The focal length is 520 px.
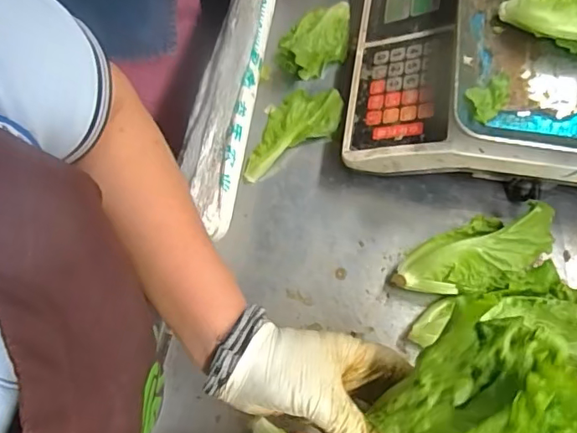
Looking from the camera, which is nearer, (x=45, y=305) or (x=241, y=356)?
(x=45, y=305)

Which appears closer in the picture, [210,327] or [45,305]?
[45,305]

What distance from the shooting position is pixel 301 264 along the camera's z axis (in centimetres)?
49.9

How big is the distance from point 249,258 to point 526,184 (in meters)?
0.277

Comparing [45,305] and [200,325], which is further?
[200,325]

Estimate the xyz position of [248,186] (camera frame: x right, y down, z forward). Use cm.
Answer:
(-4.0, -3.0, 53.4)

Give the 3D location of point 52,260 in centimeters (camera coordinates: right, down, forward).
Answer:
(-10.1, 1.9, 22.8)

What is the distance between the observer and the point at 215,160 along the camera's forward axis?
46.4cm

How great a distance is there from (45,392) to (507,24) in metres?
0.461

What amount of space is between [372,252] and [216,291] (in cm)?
20.5

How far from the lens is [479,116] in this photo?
0.427 metres

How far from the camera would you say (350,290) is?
489 mm

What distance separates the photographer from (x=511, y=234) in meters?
0.447

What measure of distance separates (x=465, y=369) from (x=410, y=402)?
0.129ft

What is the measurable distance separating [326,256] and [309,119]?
0.145m

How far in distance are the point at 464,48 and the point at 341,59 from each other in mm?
165

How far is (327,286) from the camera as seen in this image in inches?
19.34

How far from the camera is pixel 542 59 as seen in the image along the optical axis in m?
0.459

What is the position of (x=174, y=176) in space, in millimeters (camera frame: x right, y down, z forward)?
(-82, -28, 382)

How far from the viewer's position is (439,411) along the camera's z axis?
10.89 inches

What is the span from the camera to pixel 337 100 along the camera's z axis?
0.539 meters
